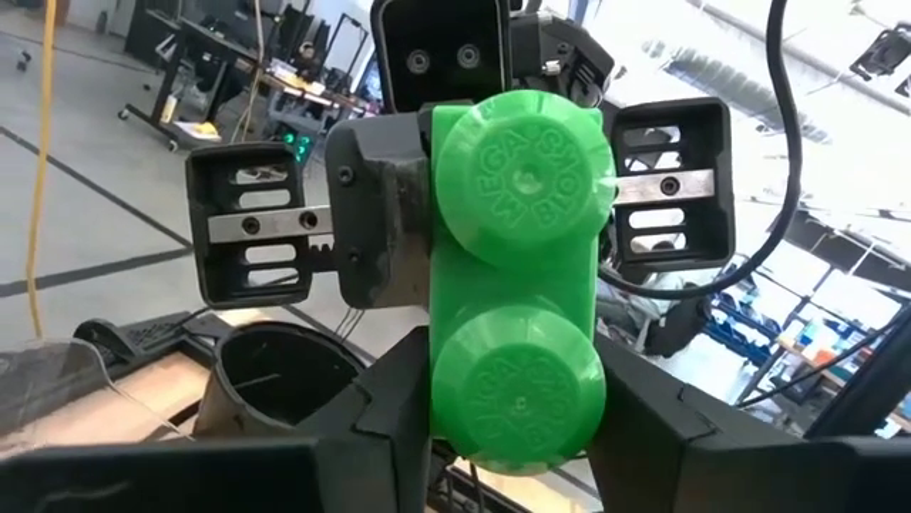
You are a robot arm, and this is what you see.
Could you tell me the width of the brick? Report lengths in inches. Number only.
1.1

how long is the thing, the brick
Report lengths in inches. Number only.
2.4

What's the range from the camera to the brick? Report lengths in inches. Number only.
3.2

